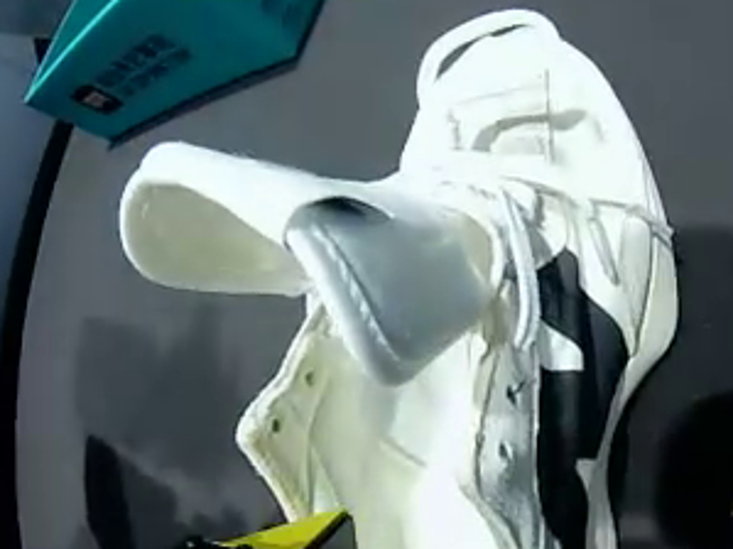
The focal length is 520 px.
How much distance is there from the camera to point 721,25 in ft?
0.63

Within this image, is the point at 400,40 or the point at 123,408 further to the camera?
the point at 123,408

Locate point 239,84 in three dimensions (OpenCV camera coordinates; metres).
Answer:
(-0.120, -0.162, 0.425)

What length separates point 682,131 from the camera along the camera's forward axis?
193 millimetres

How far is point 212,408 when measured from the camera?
340 millimetres

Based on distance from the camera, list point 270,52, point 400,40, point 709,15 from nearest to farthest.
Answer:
point 709,15 → point 400,40 → point 270,52

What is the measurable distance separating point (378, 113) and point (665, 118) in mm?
166

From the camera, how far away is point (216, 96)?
1.455ft

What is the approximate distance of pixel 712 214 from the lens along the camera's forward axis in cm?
17.7

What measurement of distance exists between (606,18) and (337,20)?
0.680 feet

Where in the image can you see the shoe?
(481,479)

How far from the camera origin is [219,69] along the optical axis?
0.41 m

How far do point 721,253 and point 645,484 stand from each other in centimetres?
9.9

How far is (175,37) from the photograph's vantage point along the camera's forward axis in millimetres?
365

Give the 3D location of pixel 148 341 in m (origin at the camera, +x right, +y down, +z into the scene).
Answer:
(-0.191, 0.050, 0.416)

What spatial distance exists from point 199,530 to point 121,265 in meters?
0.27

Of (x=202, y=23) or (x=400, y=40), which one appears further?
(x=202, y=23)

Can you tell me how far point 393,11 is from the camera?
1.083ft
